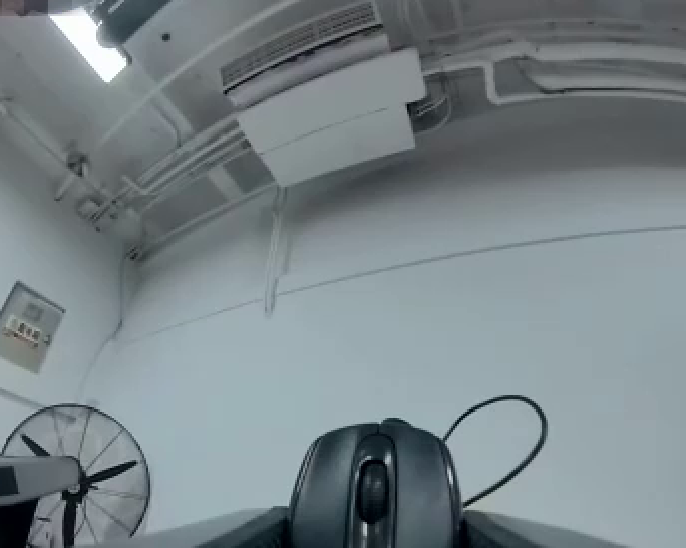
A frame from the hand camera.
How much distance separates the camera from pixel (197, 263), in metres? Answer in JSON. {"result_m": 2.284}
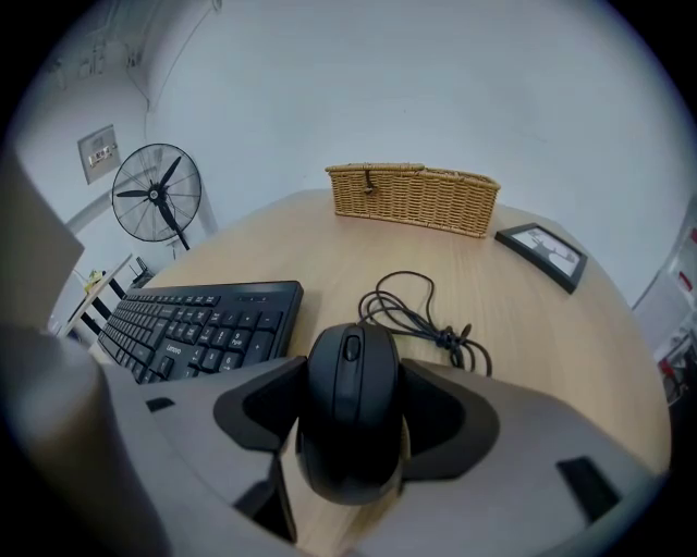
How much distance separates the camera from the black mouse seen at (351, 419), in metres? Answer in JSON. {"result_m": 0.073}
